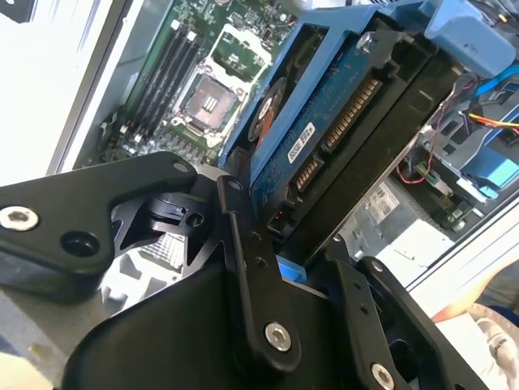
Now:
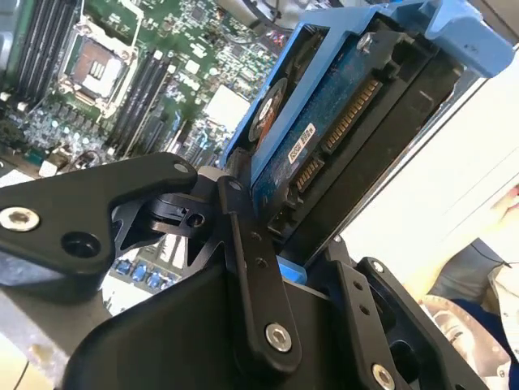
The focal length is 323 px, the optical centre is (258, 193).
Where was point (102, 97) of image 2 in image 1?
[211, 128]
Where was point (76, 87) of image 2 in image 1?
[188, 119]
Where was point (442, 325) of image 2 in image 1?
[485, 332]
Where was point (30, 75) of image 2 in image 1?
[147, 108]
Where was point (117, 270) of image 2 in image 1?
hidden
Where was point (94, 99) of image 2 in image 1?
[203, 130]
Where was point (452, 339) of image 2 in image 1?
[496, 346]
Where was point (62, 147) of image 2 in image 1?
hidden
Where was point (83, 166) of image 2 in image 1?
hidden
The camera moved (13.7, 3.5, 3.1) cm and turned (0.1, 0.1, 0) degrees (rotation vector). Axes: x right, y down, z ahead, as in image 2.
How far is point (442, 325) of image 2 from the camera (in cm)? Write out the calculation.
Match in image 1: (485, 332)
Lens distortion: small
Corrected for the turn = (485, 332) rotated by (-0.1, -0.1, 0) degrees = (484, 332)
Parallax in x = 484 - 442 = 42 px
Pixels from centre = 484 - 258 = 226 px
Depth = (focal length × move right - pixels from centre × move ahead) / parallax = (323 × 13.7 - 226 × 3.1) / 42 = (4425.1 - 700.6) / 42 = 3724.5 / 42 = 88.7 cm
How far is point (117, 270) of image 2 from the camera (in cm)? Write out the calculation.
Match in image 1: hidden, so can't triangulate
Depth by eye ≈ 39.3 cm
